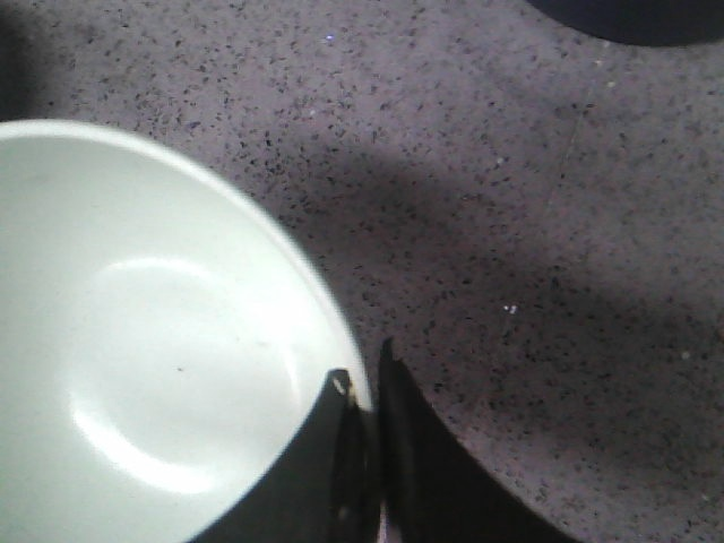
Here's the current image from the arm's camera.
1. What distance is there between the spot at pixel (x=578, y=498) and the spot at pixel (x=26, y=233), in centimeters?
roughly 20.2 centimeters
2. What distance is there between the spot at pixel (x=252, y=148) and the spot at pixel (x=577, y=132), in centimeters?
roughly 12.9 centimeters
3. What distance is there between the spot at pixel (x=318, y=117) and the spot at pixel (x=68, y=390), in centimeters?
roughly 13.5 centimeters
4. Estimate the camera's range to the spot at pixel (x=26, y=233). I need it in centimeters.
roughly 14.1 centimeters
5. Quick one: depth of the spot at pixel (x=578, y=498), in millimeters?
roughly 208 millimeters
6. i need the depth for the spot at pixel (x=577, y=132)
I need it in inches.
roughly 8.4 inches
